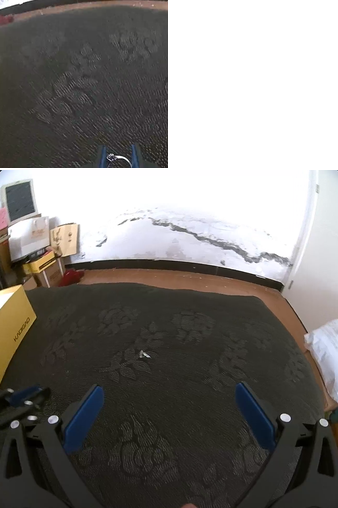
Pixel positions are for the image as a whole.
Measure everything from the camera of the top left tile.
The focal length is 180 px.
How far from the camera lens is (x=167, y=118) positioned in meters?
0.184

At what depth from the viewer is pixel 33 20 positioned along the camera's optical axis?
0.394 metres

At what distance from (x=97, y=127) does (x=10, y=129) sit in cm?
10.9

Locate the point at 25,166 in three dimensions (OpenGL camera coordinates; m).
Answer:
(-0.066, -0.086, -0.173)

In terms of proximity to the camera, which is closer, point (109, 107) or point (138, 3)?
point (109, 107)

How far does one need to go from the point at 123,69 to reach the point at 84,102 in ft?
0.242

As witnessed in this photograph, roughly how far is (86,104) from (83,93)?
0.057 ft

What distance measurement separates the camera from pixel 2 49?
33.3 centimetres

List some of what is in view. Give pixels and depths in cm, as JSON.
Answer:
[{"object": "dark patterned cloth", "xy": [115, 79], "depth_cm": 23.4}]

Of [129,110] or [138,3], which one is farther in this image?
[138,3]

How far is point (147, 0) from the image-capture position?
1.396 meters

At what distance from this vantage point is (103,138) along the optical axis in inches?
7.14

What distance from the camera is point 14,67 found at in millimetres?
286

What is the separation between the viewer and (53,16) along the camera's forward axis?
0.388 metres

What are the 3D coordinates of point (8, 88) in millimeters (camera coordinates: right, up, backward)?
(-116, -4, -256)

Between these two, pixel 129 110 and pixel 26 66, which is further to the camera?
pixel 26 66

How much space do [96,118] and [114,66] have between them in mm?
86

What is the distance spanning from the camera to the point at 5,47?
1.106 ft
